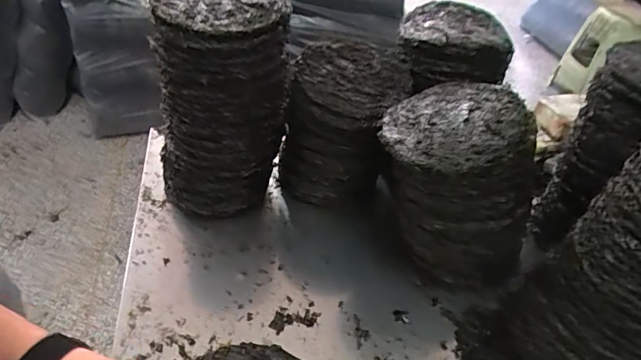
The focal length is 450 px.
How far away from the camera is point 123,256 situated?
5.654 feet

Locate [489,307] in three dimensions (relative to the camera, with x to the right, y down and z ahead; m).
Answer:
(0.275, 0.207, 0.724)

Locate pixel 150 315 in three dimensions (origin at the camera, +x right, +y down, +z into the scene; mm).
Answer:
(-258, 207, 677)

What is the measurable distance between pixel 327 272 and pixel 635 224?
482 mm

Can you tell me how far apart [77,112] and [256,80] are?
2.253m

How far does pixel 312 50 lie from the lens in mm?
789

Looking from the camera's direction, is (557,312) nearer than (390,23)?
Yes

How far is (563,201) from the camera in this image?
78.1cm

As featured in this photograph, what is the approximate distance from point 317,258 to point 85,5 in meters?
1.761

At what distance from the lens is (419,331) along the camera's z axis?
698 mm

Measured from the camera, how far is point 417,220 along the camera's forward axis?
2.308 feet

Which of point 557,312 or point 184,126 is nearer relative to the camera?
point 557,312

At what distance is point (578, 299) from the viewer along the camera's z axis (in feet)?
1.809

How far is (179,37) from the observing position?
0.624 meters

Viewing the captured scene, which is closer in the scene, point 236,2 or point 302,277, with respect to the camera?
point 236,2

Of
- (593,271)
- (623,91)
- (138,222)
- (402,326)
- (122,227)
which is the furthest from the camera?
(122,227)

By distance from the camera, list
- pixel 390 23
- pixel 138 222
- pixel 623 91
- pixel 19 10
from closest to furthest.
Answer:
1. pixel 623 91
2. pixel 138 222
3. pixel 19 10
4. pixel 390 23

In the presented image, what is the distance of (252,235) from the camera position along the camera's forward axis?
0.849m

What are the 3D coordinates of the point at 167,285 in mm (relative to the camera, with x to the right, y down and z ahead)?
(-248, 170, 722)

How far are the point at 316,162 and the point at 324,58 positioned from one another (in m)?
0.186

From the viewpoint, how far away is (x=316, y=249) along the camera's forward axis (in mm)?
840

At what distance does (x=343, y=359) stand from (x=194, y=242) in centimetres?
34.0

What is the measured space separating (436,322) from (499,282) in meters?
0.154
